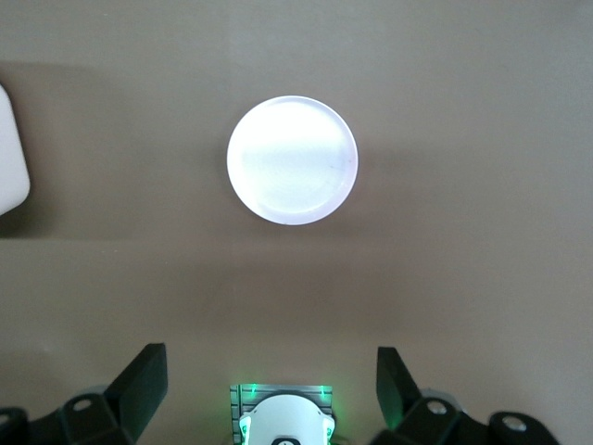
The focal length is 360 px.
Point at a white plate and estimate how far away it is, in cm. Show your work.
Pixel: (291, 155)
Edges: (227, 160), (357, 160)
Apparent span = 357 − 227 = 130 px
Real span ≈ 18.6 cm
Depth = focal length × real span ÷ apparent span = 360 × 18.6 ÷ 130 = 51.5 cm
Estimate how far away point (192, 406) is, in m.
0.704
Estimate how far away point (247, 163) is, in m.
0.526
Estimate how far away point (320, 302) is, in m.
0.616
